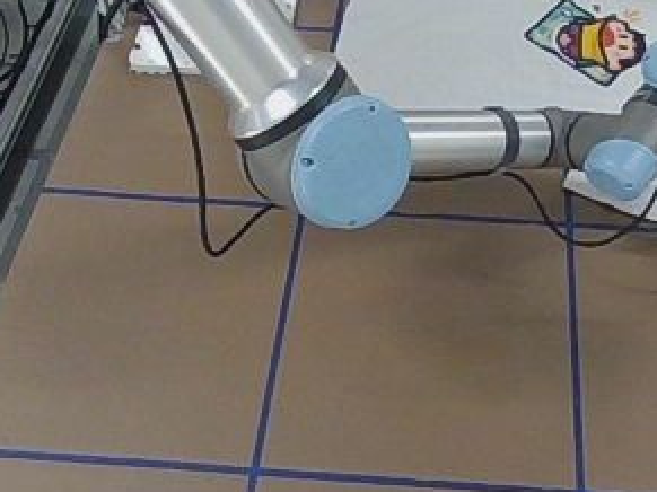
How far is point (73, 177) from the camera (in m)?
1.278
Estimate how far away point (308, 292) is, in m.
1.166
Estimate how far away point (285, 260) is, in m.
1.196
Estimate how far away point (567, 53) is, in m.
1.440
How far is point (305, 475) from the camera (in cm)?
101.8
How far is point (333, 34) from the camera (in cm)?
147.1
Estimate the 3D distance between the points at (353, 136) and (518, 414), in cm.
50.9
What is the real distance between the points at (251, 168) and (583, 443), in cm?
57.6
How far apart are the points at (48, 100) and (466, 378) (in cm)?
196.4
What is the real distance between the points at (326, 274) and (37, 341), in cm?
39.6
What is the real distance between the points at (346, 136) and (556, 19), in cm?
90.3
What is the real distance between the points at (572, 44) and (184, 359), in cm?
84.0
